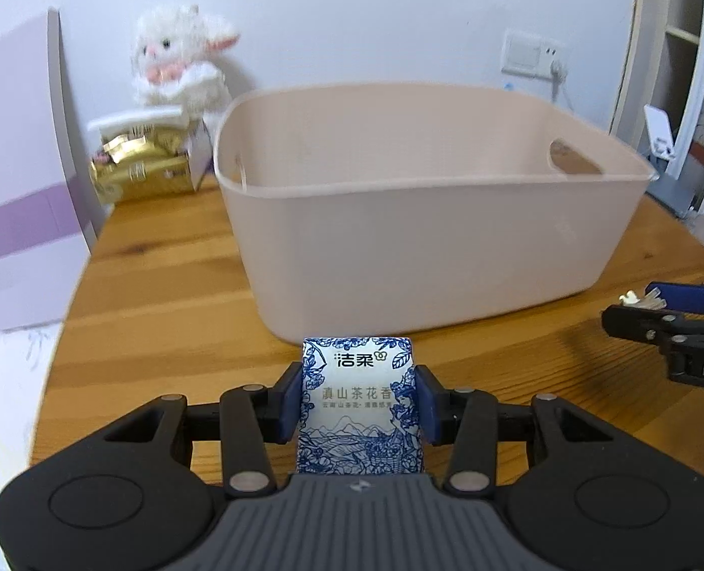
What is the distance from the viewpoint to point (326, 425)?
5.18 inches

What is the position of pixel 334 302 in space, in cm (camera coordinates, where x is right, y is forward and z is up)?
(-0.9, 20.2, -0.9)

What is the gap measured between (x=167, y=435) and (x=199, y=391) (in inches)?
6.08

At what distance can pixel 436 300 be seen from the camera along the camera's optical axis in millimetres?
216

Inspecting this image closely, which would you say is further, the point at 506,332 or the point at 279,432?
the point at 506,332

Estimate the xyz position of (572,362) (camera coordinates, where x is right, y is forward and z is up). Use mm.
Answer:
(153, 227, -55)

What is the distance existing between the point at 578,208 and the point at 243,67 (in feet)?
1.800

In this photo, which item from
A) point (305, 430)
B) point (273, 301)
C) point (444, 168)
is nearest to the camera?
point (305, 430)

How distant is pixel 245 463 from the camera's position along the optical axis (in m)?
0.066

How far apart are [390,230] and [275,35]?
514 mm

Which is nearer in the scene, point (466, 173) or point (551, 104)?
point (551, 104)

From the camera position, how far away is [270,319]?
8.58 inches

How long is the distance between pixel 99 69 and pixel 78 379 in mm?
520

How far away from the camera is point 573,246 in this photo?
0.695ft

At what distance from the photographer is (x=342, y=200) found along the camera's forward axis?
0.154 m

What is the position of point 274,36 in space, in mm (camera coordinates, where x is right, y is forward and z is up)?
(-125, 495, 395)

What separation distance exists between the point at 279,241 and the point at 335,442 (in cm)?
9.0

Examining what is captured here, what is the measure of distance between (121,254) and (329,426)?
0.296 meters

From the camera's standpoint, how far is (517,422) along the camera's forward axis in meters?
0.090

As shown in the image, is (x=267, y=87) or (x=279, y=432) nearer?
(x=279, y=432)

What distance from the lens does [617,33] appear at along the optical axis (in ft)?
1.877

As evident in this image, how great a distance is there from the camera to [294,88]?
29.4 cm

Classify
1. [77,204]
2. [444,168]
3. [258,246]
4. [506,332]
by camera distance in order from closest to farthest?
[258,246], [506,332], [444,168], [77,204]
